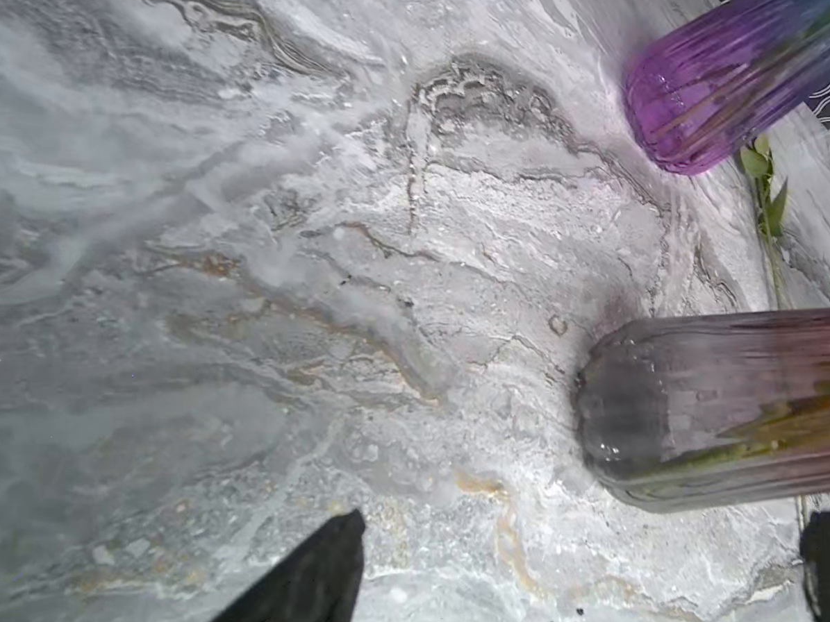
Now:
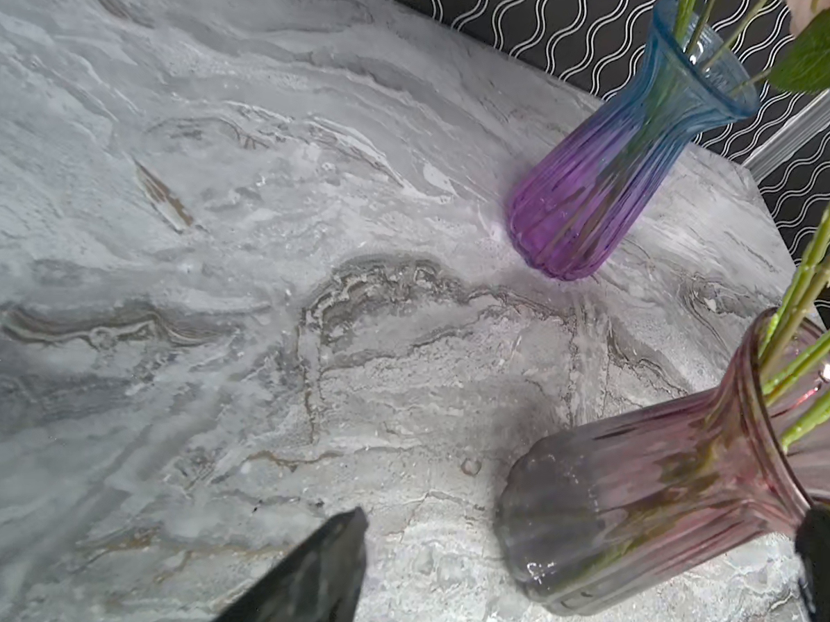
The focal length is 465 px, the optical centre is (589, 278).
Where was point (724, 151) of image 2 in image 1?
[817, 110]
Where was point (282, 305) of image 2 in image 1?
[397, 70]
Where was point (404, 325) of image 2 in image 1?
[514, 149]
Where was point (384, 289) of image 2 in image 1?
[499, 101]
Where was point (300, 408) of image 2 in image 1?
[402, 192]
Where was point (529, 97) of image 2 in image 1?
out of view
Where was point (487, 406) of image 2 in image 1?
[580, 269]
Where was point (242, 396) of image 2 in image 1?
[343, 152]
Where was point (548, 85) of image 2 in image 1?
out of view
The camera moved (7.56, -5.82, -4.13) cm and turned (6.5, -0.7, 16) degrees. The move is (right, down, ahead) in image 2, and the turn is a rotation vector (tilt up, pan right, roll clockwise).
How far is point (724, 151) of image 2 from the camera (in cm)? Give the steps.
Match in image 1: (817, 110)
Lens distortion: small, but non-square pixels can throw off triangulation
Estimated depth ≈ 88.1 cm
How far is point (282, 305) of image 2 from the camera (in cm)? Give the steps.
Match in image 1: (397, 70)
Lens distortion: small, but non-square pixels can throw off triangulation
Estimated depth ≈ 29.1 cm
